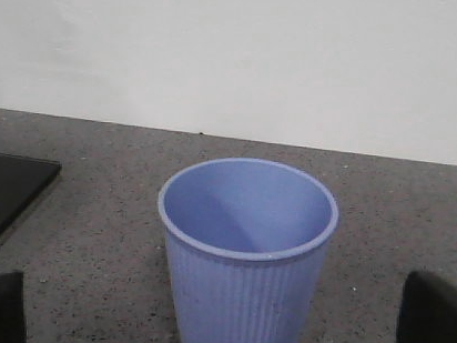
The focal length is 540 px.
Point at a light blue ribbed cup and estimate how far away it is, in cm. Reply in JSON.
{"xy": [244, 276], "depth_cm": 22.0}
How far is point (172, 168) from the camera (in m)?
0.484
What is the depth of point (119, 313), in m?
0.331
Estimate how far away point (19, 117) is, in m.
0.564
